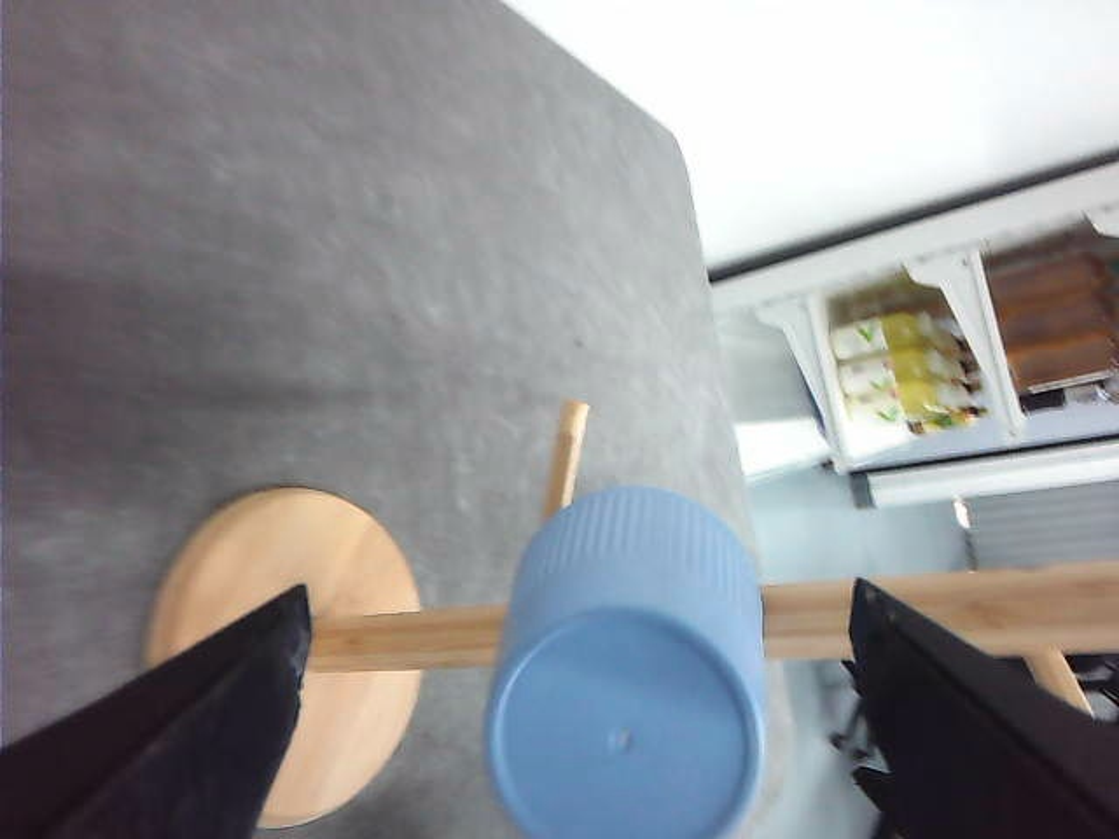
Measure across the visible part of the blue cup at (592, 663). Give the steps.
Physical span ≈ 5.7 cm
Edges: (499, 663), (761, 663)
Span in the image = 761 - 499 = 262 px
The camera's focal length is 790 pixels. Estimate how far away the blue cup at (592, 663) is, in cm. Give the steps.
Depth = focal length * physical span / span in the image = 790 * 5.7 / 262 = 17.2 cm
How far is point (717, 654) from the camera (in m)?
0.164
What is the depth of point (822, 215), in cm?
140.1
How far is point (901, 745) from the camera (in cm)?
10.8
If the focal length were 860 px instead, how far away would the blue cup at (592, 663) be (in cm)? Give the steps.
Depth = focal length * physical span / span in the image = 860 * 5.7 / 262 = 18.7 cm
